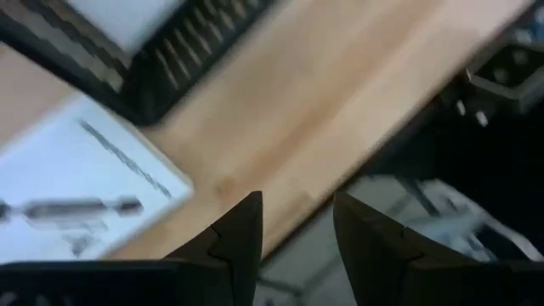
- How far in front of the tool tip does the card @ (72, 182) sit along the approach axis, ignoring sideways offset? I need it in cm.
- 7.0 centimetres.
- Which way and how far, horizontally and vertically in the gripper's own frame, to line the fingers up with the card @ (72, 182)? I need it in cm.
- 14.7 centimetres left / 2.4 centimetres down.
